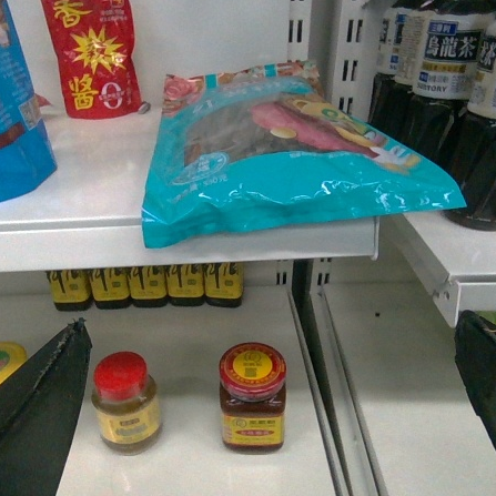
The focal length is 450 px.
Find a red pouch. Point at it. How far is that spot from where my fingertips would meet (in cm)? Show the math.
Where the fingertips would meet: pixel (266, 341), depth ≈ 10.0 cm
Red pouch: pixel (88, 12), depth ≈ 50.4 cm
Ahead = object depth - fingertip depth = 50.4 - 10.0 = 40.4 cm
Right of the fingertips ≈ -16.7 cm
Down from the fingertips ≈ -28.1 cm
Distance = √(ahead² + right² + down²) = √(40.4² + (-16.7)² + (-28.1)²) = 52.0 cm
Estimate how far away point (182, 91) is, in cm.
57.7
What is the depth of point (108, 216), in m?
0.313
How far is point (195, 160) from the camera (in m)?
0.340
